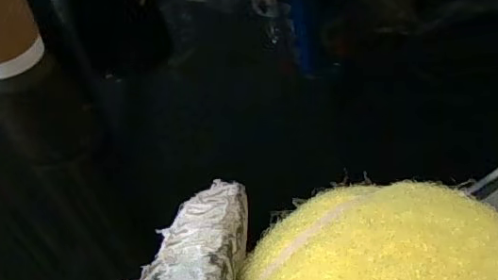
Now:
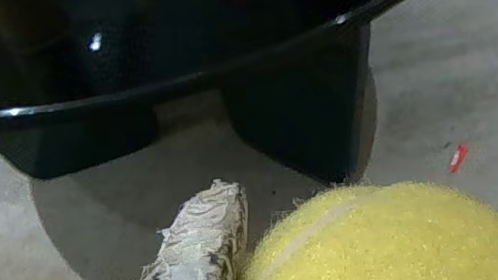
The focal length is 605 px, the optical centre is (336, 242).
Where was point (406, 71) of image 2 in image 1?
hidden
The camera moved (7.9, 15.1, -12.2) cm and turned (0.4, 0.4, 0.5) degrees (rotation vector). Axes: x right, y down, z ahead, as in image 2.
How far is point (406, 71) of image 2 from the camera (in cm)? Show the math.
Same point in image 1: hidden, so can't triangulate
Depth ≈ 110.1 cm
